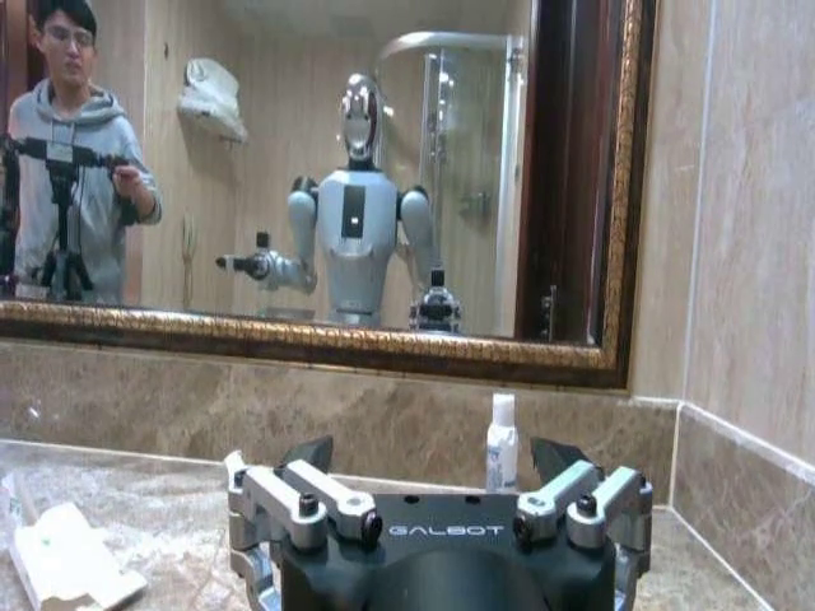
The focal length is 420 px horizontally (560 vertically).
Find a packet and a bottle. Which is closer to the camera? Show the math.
Packet: at (71, 560), depth ~ 41.1 cm
Bottle: at (502, 439), depth ~ 50.5 cm
Depths: 41.1 < 50.5
Closer: packet
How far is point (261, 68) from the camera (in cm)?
202.8
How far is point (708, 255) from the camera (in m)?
0.591
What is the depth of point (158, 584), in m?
0.417
